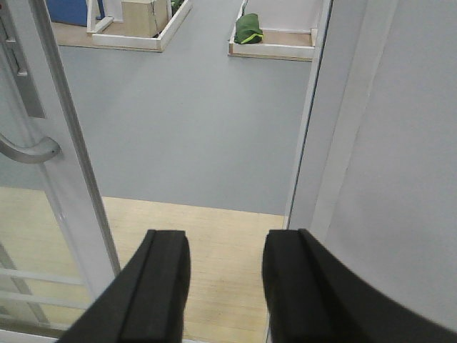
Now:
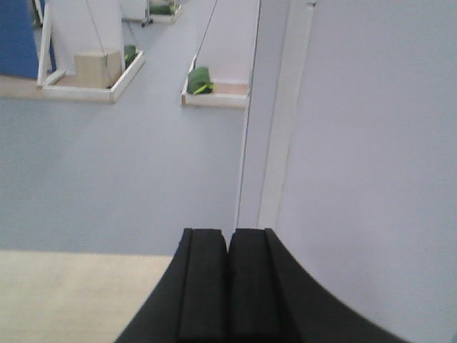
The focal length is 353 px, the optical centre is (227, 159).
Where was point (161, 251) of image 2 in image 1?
[207, 204]
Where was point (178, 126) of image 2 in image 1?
[224, 77]
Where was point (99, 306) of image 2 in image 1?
hidden
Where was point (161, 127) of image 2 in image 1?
[208, 78]
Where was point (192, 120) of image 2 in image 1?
[239, 71]
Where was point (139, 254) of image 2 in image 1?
[186, 206]
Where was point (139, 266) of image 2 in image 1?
[186, 217]
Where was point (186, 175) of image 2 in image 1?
[232, 129]
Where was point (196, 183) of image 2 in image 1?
[242, 138]
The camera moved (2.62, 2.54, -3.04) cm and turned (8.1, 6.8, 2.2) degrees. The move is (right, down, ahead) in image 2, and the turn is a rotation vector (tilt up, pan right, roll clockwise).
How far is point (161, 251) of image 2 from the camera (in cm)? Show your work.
Match in image 1: (207, 204)
Lens distortion: small
With the camera's turn undone = (207, 204) rotated by (-8.1, -6.8, -2.2) degrees = (166, 259)
Disparity in y = 259 − 251 = 8 px, too small to triangulate
Depth by eye ≈ 145.9 cm
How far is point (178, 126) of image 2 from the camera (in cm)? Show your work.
Match in image 1: (224, 77)
Lens distortion: small
With the camera's turn undone = (224, 77) rotated by (-8.1, -6.8, -2.2) degrees = (180, 129)
Disparity in y = 129 − 126 = 3 px, too small to triangulate
Depth by eye ≈ 248.3 cm
